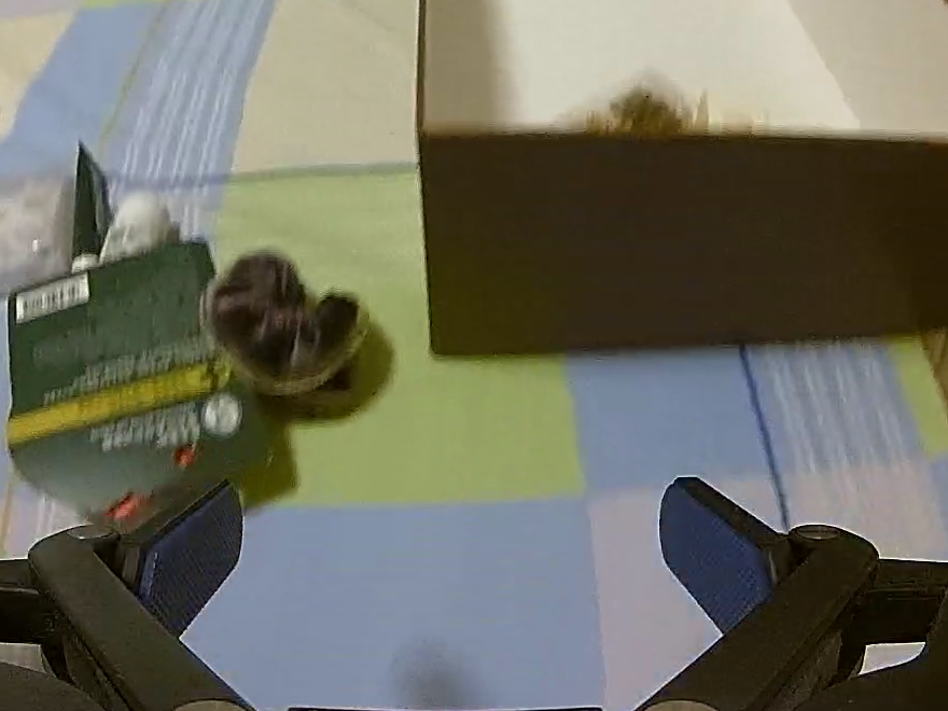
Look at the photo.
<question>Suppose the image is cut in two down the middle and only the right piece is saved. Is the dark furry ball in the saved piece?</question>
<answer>no</answer>
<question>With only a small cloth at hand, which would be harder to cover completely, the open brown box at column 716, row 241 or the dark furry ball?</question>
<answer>the open brown box</answer>
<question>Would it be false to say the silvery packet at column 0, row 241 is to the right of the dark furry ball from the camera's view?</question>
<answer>yes</answer>
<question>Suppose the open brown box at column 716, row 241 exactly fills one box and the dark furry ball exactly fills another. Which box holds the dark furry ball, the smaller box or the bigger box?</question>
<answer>the smaller box</answer>
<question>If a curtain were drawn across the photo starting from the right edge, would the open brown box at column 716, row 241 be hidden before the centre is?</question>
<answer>yes</answer>
